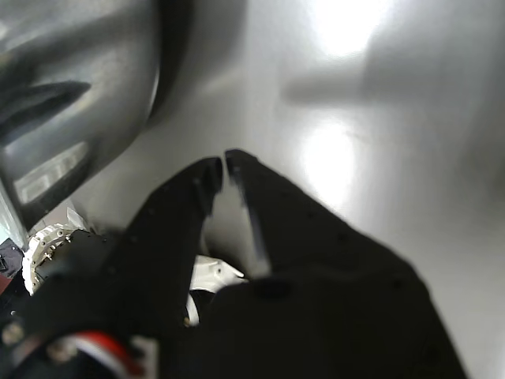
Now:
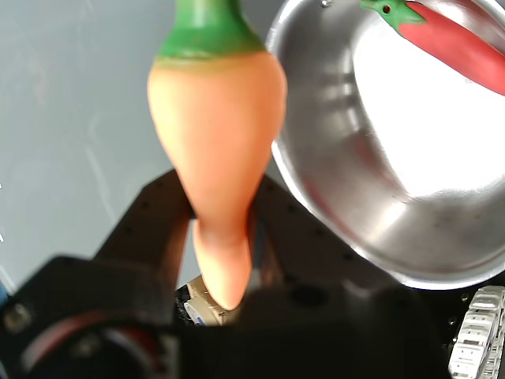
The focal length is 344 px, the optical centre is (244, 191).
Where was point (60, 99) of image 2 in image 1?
out of view
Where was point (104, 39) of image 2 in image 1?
out of view
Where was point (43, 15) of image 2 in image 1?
out of view
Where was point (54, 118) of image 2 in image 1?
out of view
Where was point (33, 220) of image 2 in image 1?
out of view
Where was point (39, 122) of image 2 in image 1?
out of view
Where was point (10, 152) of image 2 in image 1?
out of view
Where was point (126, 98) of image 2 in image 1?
out of view
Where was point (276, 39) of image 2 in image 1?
out of view
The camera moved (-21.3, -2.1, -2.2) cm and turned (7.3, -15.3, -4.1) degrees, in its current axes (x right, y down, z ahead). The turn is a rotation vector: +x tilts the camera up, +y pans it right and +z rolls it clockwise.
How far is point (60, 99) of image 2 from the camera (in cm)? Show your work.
In image 1: out of view, so can't triangulate
Depth by eye: about 34.7 cm
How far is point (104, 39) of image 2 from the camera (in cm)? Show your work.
In image 1: out of view, so can't triangulate
Depth by eye: about 36.4 cm
